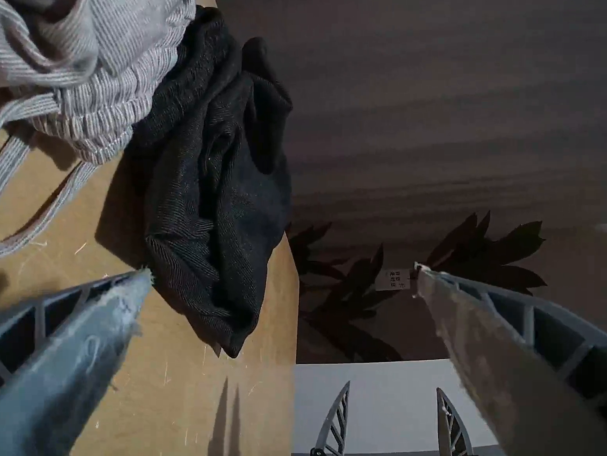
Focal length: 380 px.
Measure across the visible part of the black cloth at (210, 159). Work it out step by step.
Real size ≈ 25.2 cm
Edge pixels: (208, 330), (213, 8)
Size in the image = √((213 - 208)² + (330 - 8)²) = 322 px
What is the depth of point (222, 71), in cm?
28.2
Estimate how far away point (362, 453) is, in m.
0.775
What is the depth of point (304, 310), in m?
1.385
